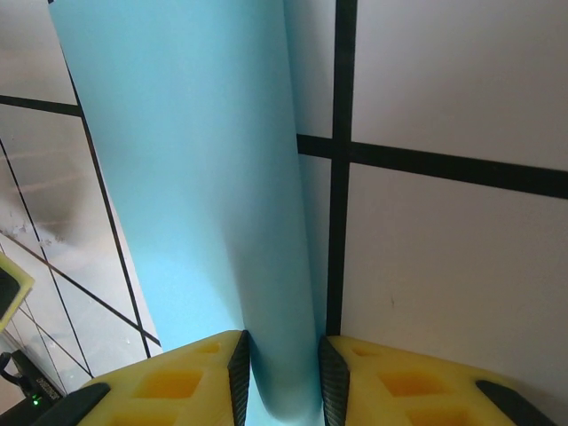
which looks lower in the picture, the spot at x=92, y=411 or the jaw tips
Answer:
The spot at x=92, y=411 is lower in the picture.
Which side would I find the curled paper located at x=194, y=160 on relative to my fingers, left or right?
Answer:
Easy: left.
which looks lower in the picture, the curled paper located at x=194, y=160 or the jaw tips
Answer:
In the picture, the jaw tips appear lower than the curled paper located at x=194, y=160.
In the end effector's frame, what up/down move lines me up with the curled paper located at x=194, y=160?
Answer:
The gripper should go 47 mm up.
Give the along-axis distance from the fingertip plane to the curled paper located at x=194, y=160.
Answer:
About 12 mm along the axis.
